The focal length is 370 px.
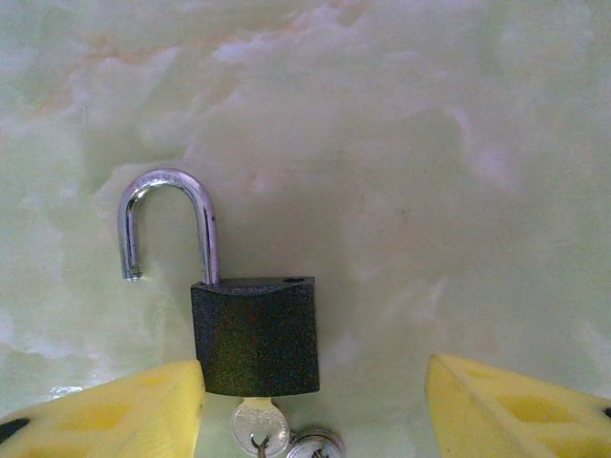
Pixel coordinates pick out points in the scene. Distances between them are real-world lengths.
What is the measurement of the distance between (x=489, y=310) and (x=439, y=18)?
0.268 ft

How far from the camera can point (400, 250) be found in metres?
0.103

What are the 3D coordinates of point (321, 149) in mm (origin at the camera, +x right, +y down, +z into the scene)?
(4, -22, 101)

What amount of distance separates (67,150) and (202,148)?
0.037 m

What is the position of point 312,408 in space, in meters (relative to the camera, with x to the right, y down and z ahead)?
(0.001, 0.051, 0.106)

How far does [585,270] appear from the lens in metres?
0.105

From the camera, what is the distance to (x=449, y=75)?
100 millimetres

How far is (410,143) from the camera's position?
10.1 centimetres

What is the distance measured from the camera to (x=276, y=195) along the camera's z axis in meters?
0.101

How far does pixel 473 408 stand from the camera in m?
0.070

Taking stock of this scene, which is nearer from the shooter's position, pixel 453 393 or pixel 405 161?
pixel 453 393

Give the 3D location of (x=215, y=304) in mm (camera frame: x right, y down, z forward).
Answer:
(-23, 19, 92)

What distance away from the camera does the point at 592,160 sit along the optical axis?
0.336 ft

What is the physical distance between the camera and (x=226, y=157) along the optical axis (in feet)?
0.330

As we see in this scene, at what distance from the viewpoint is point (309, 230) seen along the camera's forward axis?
102mm

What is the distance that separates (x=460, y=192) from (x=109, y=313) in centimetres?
10.3

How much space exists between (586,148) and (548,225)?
0.93 inches

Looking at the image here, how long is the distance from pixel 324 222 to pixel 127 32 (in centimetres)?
7.3

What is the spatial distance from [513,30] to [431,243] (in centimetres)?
6.2

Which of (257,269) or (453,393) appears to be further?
(257,269)
